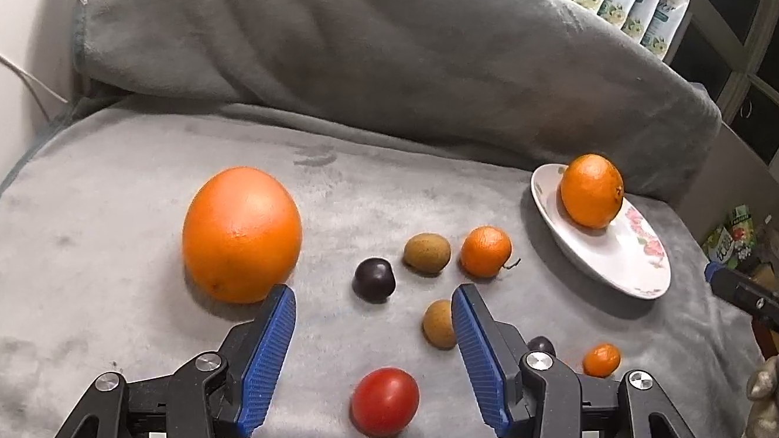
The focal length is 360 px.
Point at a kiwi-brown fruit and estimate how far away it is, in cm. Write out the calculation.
Location: (426, 252)
Edges: (403, 250), (450, 258)
Size in the image = √((450 − 403)² + (258 − 250)²) = 48 px
True size ≈ 3.1 cm
Distance = focal length × true size / size in the image = 360 × 3.1 / 48 = 23.2 cm
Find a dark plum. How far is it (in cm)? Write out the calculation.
Location: (374, 278)
Edges: (367, 302), (382, 258)
Size in the image = √((382 − 367)² + (302 − 258)²) = 46 px
True size ≈ 2.7 cm
Distance = focal length × true size / size in the image = 360 × 2.7 / 46 = 21.1 cm
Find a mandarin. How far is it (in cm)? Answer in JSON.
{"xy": [485, 251], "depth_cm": 22.8}
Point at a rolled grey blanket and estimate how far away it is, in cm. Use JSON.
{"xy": [356, 14], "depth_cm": 25.8}
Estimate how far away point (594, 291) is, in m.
0.261
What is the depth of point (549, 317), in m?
0.230
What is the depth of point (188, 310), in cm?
16.8
